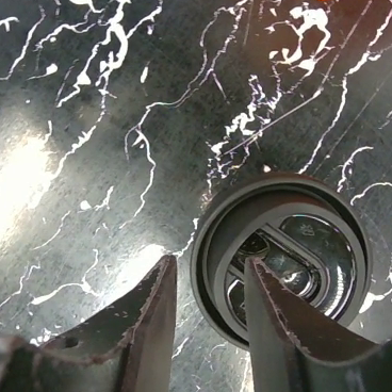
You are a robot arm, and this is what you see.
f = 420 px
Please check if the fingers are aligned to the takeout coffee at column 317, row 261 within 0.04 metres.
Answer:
No.
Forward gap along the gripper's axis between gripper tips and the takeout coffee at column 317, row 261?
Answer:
Roughly 2.0 centimetres.
